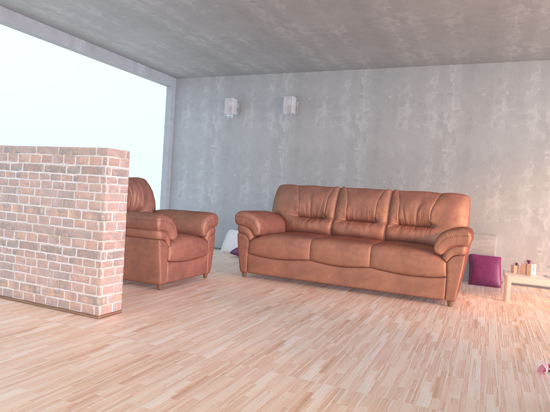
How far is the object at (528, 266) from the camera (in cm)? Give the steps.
Opposite edges: (519, 268), (536, 268)
Physical span ≈ 15.4 cm
Span in pixels = 536 - 519 = 17 px
Focal length ≈ 480 px
Distance from the camera = focal length × physical span / span in pixels = 480 × 15.4 / 17 = 434.8 cm
